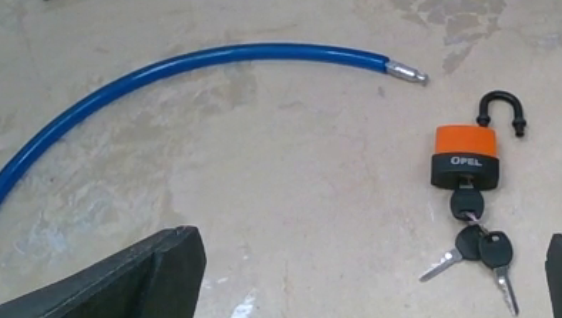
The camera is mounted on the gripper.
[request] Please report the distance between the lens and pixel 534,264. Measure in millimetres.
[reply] roughly 373 mm
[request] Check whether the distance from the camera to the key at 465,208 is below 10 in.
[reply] nope
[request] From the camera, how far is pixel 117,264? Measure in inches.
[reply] roughly 4.8 in
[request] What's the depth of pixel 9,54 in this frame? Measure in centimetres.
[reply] roughly 56.4 cm
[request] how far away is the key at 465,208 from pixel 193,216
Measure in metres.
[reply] roughly 0.188 m
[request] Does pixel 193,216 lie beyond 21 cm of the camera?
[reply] yep
